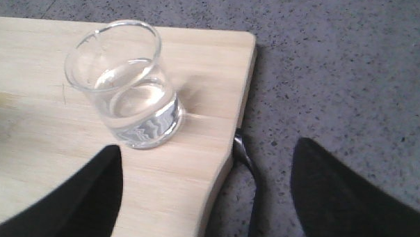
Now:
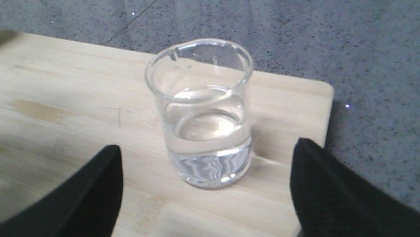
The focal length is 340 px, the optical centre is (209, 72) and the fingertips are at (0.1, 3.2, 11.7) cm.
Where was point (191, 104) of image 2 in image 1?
[116, 87]
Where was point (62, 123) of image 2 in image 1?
[12, 106]
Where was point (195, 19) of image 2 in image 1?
out of view
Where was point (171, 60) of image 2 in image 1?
[88, 46]
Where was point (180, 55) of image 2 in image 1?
[97, 38]
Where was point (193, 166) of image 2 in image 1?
[132, 134]
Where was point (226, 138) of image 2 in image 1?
[157, 103]
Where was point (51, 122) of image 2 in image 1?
[1, 107]
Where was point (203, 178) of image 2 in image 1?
[142, 141]
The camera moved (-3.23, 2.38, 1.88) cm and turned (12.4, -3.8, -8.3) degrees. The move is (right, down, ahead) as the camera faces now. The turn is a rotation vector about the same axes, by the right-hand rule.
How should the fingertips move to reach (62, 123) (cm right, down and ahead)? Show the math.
Match in image 1: (12, 106)
Lens distortion: small
Corrected for the turn = (12, 106) rotated by (-12.4, 3.8, 8.3) degrees = (26, 152)
Shift in x = 26 - 62 = -36 px
Pixels from centre = 26 - 209 = -183 px
Depth = (focal length * move right - pixels from centre * move ahead) / shift = (340 * (-3.23) - (-183) * 1.88) / (-36) = (-1098.2 - (-344.04)) / (-36) = -754.16 / (-36) = 20.9 cm
Right of the camera = (x - centre x) * depth / focal length = (62 - 209) * 20.9 / 340 = -9.0 cm
Down from the camera = (y - centre y) * depth / focal length = (123 - 72) * 20.9 / 340 = 3.1 cm
From the fingertips = (right, down, depth) - fingertips = (-9.0, 3.1, 20.9) - (0.1, 3.2, 11.7) = (-9.1, -0.1, 9.2) cm
Between the fingers? no
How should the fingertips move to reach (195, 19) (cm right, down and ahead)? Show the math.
Match in image 1: out of view, so can't triangulate
Estimated depth ≈ 36.8 cm
Right of the camera = (x - centre x) * depth / focal length = (195 - 209) * 36.8 / 340 = -1.5 cm
Down from the camera = (y - centre y) * depth / focal length = (19 - 72) * 36.8 / 340 = -5.7 cm
From the fingertips = (right, down, depth) - fingertips = (-1.5, -5.7, 36.8) - (0.1, 3.2, 11.7) = (-1.6, -8.9, 25.1) cm
Between the fingers? no
